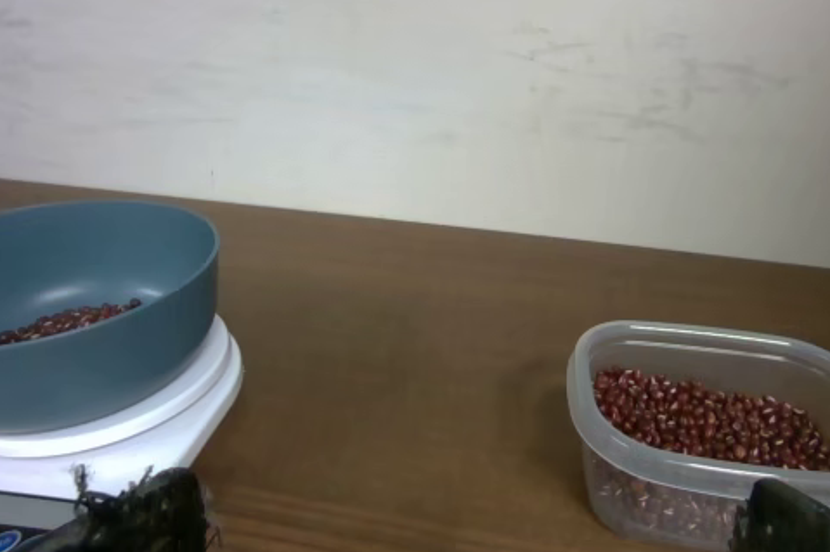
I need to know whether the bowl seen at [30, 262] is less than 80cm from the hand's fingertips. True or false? true
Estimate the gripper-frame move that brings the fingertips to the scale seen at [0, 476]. left by 22.9cm, then down by 11.8cm, then forward by 13.3cm
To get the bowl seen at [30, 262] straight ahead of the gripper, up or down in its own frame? down
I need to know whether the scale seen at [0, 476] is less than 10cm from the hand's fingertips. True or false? false
